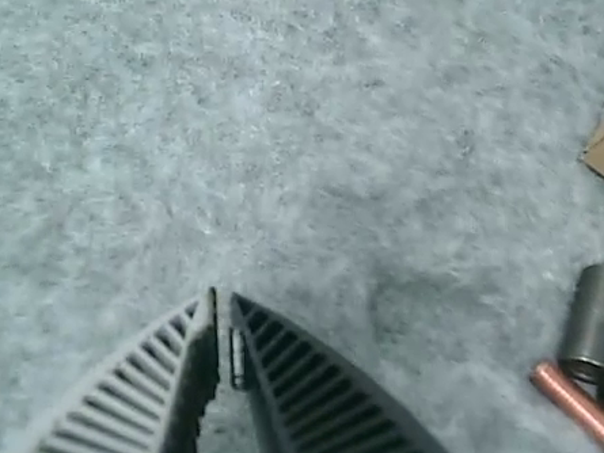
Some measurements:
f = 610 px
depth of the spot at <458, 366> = 0.17 meters
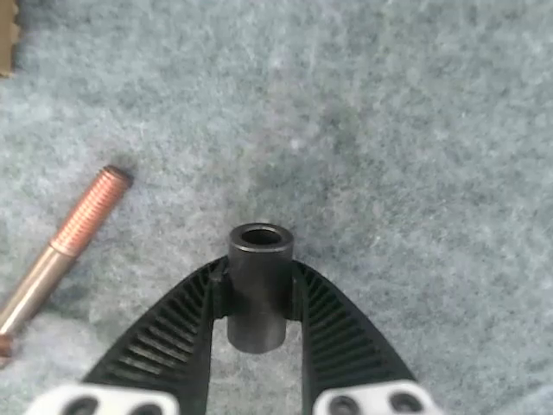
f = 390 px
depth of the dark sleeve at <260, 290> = 0.11 meters
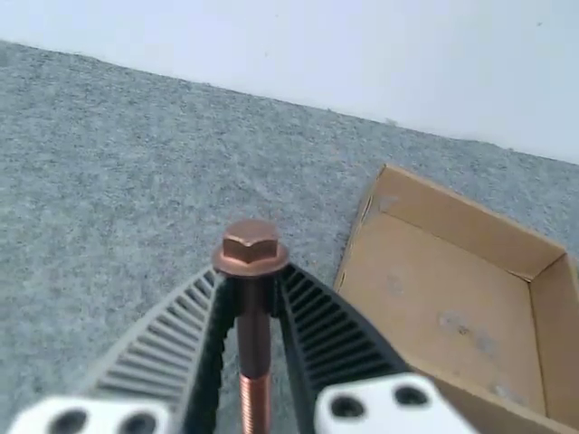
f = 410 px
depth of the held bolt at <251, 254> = 0.11 meters
